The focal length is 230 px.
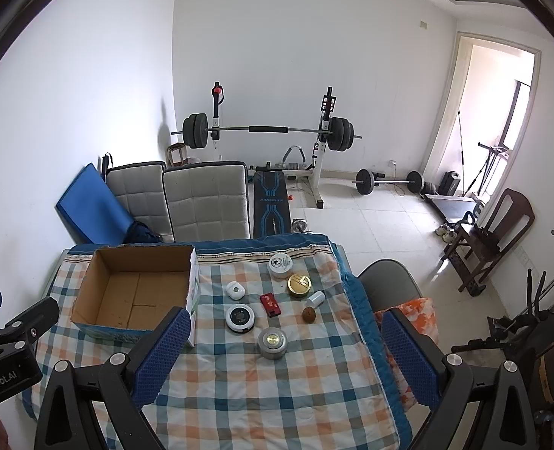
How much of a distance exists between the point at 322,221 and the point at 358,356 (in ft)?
5.255

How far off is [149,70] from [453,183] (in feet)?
12.259

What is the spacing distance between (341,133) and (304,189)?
76.4cm

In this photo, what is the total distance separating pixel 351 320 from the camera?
1.926 feet

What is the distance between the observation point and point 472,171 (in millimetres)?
2593

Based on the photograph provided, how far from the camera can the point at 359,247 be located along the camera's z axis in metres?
1.868

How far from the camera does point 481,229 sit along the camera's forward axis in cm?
157.7

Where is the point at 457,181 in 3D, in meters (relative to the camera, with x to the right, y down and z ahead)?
(2.579, -0.689, 2.587)

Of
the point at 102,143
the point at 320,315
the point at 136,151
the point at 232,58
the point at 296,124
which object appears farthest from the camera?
the point at 296,124

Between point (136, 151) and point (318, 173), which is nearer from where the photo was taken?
point (136, 151)

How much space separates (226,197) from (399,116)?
2213mm

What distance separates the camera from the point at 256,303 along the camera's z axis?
63.9cm

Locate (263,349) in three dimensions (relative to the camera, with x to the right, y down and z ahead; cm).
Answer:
(-3.5, 29.7, 50.1)

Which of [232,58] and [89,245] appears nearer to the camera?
[89,245]

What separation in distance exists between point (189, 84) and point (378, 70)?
71.86 inches

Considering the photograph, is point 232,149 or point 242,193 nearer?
point 242,193

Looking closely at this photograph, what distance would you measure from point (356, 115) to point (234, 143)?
129.1 centimetres

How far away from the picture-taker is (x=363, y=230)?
203.6 centimetres

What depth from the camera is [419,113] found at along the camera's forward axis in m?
2.101

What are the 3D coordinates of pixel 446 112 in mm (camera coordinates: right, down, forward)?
(1946, -1374, 1962)

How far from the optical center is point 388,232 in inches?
80.44

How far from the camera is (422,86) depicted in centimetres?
185.8

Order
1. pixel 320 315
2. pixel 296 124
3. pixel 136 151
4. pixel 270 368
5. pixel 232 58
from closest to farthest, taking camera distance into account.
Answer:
pixel 270 368, pixel 320 315, pixel 136 151, pixel 232 58, pixel 296 124
